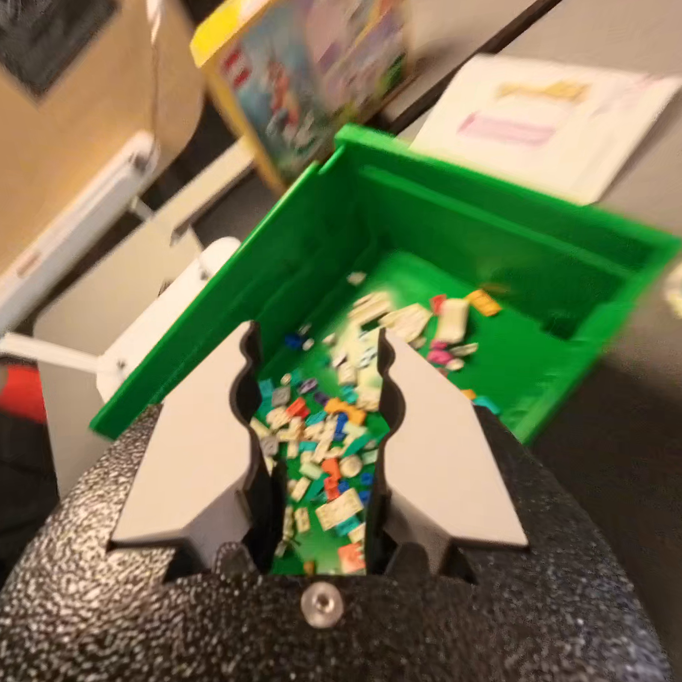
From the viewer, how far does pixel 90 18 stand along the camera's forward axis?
0.609ft

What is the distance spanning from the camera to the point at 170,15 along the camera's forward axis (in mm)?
203

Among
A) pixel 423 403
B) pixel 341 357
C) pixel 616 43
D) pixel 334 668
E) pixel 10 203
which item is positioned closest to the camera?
pixel 334 668

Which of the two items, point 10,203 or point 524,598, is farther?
point 10,203

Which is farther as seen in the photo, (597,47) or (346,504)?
(597,47)

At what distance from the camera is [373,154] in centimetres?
25.3

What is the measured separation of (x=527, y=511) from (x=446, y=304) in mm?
224

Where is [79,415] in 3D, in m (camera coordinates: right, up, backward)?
(-0.303, -0.088, -0.374)

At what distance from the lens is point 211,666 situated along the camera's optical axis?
0.130 feet

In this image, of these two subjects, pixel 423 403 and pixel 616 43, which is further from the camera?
pixel 616 43

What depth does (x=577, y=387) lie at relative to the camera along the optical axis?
24.4 cm

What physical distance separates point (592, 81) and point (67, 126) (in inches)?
15.47

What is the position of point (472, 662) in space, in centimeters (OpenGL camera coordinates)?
(1.7, -4.2, -4.3)

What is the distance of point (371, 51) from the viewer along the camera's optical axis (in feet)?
1.169

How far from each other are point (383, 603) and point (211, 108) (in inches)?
95.72

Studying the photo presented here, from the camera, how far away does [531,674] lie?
42 mm

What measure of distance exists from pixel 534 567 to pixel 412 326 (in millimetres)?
236

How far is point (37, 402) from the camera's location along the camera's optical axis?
3.469ft

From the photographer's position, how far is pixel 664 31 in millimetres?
333

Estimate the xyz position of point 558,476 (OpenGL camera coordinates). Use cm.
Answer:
(14.0, -8.9, -22.6)

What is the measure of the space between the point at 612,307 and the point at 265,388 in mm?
246

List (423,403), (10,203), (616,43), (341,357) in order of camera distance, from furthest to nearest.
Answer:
(616,43), (341,357), (10,203), (423,403)

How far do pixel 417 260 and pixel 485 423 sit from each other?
9.67 inches
